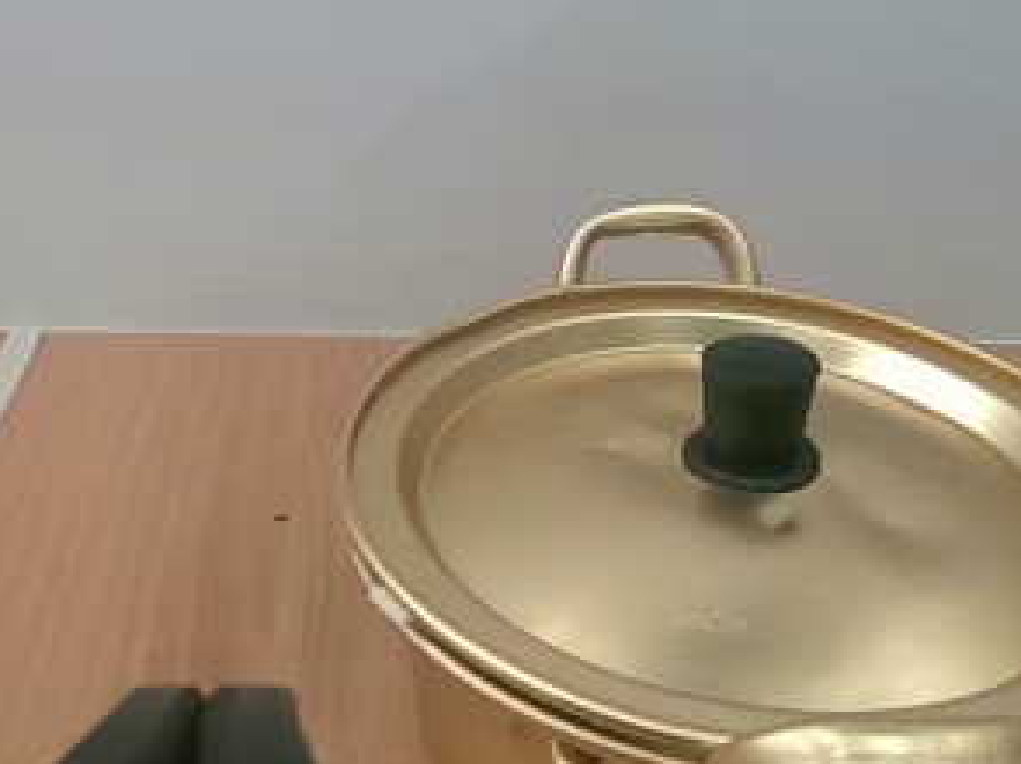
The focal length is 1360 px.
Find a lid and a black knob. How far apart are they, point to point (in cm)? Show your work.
Lid: at (873, 522), depth ≈ 26.3 cm
Black knob: at (751, 442), depth ≈ 26.9 cm
Offset in the image plane ≈ 2.7 cm
Depth offset = 26.9 − 26.3 = 0.6 cm
Total distance = √(offset in the image plane² + depth offset²) = √(2.7² + 0.6²) = 2.8 cm
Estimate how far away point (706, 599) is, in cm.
24.7
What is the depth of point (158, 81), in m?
0.455
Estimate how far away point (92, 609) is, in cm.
35.9
